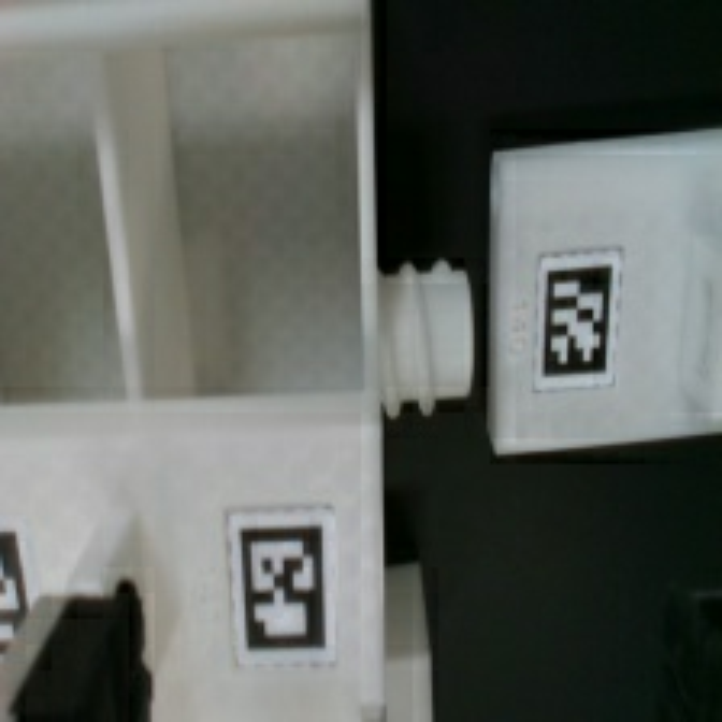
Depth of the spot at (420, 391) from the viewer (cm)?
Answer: The spot at (420, 391) sits about 13.5 cm away.
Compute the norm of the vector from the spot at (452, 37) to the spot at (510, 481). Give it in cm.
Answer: About 9.0 cm, straight-line.
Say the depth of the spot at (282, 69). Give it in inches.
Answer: 6.2 in, roughly.
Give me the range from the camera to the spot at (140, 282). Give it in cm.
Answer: Around 13.3 cm.
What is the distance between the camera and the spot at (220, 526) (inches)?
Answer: 4.9 in from the camera.
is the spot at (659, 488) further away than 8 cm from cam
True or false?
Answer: True.
